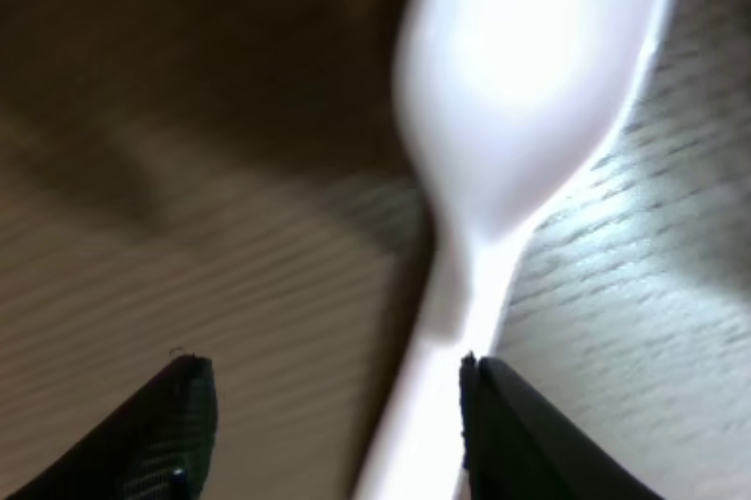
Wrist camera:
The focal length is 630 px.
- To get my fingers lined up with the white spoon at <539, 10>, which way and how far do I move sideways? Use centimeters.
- 2.8 centimeters to the right, more or less.
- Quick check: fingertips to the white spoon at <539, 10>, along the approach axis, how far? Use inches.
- About 0.4 inches, forward only.
